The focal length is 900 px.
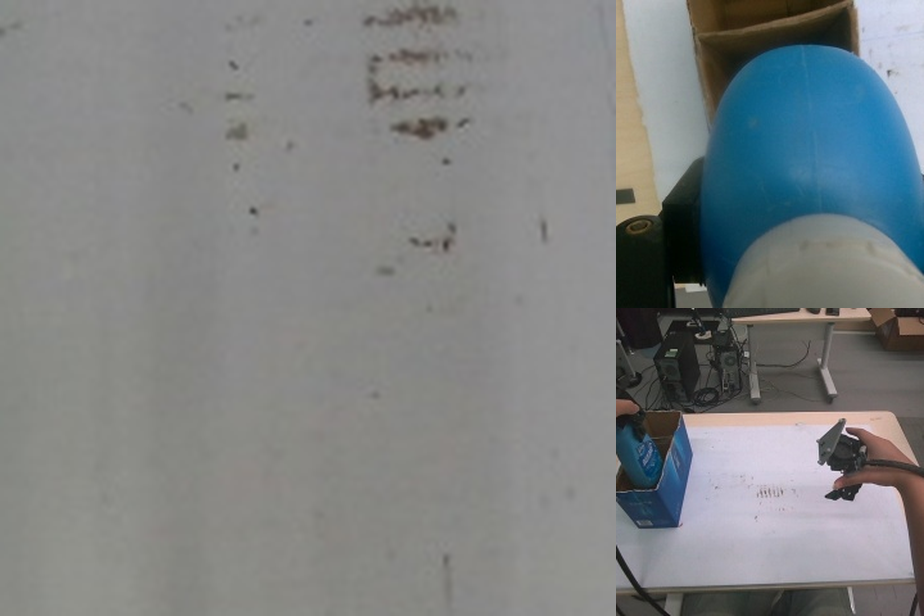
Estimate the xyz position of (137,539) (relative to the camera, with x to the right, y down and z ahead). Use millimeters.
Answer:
(-46, 63, 236)

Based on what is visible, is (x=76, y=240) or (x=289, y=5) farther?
(x=289, y=5)

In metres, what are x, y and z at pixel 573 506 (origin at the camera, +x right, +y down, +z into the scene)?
(0.079, 0.060, 0.265)

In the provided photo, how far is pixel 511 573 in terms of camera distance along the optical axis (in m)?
0.258

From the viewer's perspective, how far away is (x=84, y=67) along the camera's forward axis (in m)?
0.248

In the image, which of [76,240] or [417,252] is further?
[417,252]

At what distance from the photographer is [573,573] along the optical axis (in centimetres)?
26.2

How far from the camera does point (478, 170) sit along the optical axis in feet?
0.888

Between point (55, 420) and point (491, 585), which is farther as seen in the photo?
point (491, 585)

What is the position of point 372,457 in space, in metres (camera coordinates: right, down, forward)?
(0.018, 0.043, 0.253)

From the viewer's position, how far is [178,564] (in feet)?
0.778

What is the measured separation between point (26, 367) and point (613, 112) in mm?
191

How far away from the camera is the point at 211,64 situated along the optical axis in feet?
0.840

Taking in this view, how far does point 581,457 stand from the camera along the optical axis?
0.267 m

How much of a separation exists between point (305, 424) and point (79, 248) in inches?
3.10

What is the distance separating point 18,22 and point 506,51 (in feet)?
0.465

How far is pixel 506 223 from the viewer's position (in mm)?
271

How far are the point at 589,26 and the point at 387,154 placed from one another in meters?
0.078

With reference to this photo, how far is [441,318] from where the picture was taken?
26.3 centimetres

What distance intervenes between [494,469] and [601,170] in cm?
9.8

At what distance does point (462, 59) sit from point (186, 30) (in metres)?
0.082
